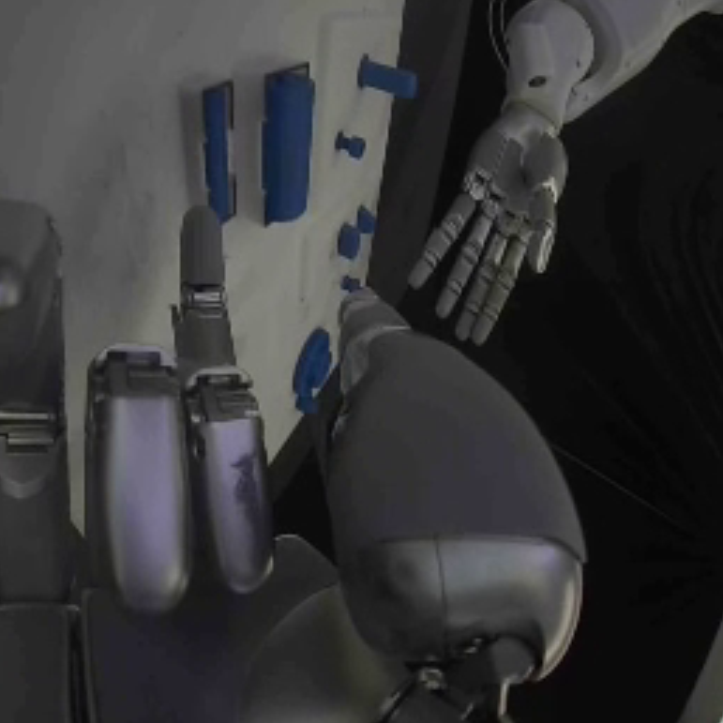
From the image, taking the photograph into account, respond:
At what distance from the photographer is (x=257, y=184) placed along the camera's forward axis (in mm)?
183

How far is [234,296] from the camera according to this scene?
21.7cm

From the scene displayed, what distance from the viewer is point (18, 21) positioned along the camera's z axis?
0.199ft

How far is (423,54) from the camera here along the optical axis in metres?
0.404

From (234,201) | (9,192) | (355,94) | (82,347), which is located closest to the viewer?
(9,192)

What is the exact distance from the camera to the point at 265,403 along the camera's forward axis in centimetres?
31.9

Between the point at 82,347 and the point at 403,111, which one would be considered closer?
the point at 82,347

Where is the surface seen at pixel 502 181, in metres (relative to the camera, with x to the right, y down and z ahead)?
(0.144, -0.138, 0.351)

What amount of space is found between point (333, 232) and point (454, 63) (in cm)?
42.9

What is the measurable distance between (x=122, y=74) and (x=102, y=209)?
0.141 feet

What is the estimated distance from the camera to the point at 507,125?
1.168 feet

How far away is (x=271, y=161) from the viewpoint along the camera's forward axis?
0.578 ft

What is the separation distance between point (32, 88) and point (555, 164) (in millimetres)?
375

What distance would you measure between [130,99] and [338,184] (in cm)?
20.1

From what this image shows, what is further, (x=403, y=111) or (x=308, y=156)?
(x=403, y=111)

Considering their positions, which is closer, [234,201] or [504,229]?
[234,201]

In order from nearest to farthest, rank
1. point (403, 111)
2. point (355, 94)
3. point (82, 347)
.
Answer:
point (82, 347) < point (355, 94) < point (403, 111)

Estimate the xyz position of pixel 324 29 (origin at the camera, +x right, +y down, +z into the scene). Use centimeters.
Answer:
(-1.6, -17.0, 20.6)

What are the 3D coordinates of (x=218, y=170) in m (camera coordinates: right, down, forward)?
(-0.062, -0.069, 0.151)

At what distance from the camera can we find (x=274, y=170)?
0.179m

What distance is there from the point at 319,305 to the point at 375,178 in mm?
122

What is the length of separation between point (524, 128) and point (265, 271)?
299 mm

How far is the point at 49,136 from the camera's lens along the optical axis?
85mm
